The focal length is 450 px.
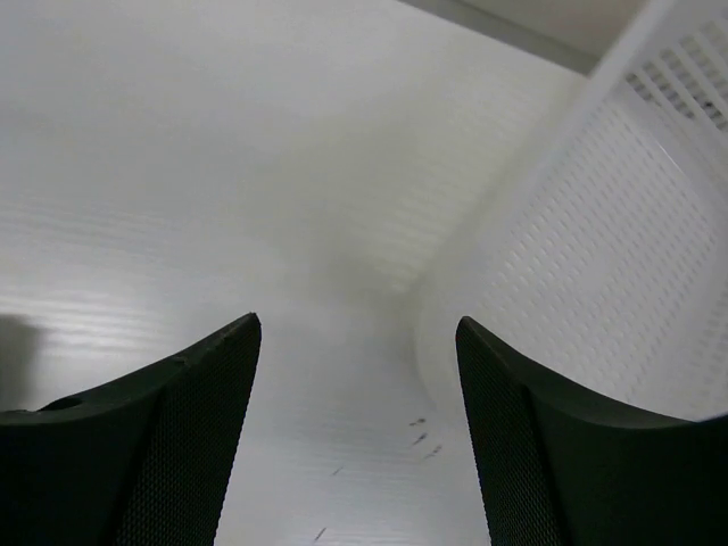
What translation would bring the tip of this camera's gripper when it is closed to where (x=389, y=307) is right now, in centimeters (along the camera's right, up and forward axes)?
(1.6, -0.5, 14.1)

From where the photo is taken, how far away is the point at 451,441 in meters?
0.295

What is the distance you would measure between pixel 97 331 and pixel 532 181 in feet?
0.998

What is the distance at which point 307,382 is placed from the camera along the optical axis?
26.7cm

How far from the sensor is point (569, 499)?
0.206 ft

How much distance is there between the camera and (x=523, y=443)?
0.081 metres

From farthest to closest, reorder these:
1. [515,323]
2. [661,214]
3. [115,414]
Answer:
[661,214]
[515,323]
[115,414]

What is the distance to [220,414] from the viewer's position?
112 mm

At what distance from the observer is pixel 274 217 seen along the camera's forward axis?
10.65 inches

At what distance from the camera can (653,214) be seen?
1.236 feet

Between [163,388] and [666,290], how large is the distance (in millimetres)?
406

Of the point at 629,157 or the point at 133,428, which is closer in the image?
the point at 133,428

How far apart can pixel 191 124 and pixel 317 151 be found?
7.6 cm

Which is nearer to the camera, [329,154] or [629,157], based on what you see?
[329,154]

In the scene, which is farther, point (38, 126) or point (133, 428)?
point (38, 126)

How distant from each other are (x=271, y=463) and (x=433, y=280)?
15.2 cm

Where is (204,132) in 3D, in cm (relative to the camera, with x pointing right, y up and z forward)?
(-10.0, 8.1, 26.1)

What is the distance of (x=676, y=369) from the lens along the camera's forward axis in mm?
367

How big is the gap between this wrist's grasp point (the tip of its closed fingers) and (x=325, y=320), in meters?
0.128

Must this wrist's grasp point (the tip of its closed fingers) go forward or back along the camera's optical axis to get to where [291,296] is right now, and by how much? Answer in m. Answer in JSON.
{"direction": "forward", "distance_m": 0.120}

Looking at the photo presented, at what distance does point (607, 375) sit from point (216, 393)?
32.6 cm

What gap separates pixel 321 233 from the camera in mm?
279

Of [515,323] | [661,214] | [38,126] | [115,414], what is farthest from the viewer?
[661,214]

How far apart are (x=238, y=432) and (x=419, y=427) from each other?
0.184 m

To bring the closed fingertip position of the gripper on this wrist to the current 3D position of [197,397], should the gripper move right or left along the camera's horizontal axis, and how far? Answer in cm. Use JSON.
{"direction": "left", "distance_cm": 3.3}

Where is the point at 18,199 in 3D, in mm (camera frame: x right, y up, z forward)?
(-183, 36, 227)

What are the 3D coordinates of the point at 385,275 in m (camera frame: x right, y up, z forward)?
(0.007, -0.004, 0.291)
